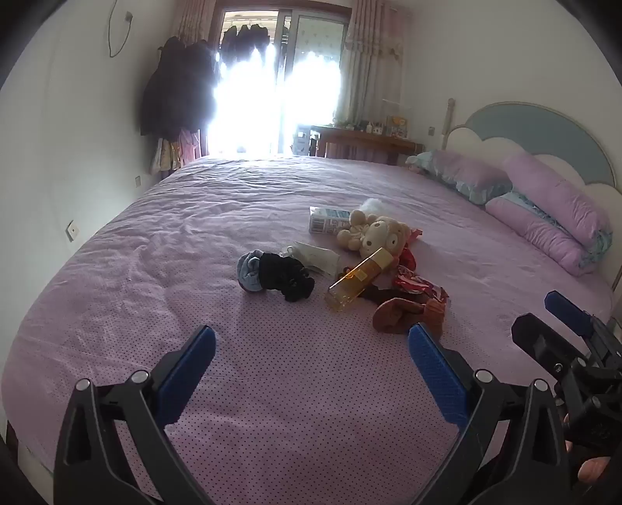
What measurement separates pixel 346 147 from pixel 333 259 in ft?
7.753

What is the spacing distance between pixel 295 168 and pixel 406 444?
1108mm

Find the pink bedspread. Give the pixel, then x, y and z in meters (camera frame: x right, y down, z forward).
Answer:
(194, 241), at (-0.214, -0.035, 0.397)

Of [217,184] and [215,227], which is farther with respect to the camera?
[217,184]

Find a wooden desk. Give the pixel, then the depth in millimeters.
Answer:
[366, 142], 2042 millimeters

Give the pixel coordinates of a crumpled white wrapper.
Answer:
[317,258]

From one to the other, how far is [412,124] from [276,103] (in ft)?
4.937

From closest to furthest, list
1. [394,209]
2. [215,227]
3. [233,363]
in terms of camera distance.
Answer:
[233,363]
[215,227]
[394,209]

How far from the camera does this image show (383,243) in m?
0.367

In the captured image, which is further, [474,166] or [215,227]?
[474,166]

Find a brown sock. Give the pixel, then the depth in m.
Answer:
[404, 315], 0.269 m

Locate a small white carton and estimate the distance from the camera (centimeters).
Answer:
[329,220], 45.8 centimeters

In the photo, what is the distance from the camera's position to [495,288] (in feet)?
1.275

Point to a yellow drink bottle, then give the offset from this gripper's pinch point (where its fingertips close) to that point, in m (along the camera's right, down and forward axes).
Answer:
(360, 278), offset (0.062, -0.012, 0.174)

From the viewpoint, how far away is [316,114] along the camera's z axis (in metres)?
2.321

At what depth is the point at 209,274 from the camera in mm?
326

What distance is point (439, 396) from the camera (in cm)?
7.3

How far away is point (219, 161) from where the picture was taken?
111.5cm

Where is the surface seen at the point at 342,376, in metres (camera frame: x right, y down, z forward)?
(0.030, 0.117, 0.218)

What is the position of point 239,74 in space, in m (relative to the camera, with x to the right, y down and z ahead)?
(-0.855, -2.187, 2.070)

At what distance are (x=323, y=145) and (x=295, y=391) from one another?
212.7 centimetres

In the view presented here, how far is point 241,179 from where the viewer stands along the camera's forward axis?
2.628ft

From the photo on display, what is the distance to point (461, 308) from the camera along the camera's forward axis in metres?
0.327
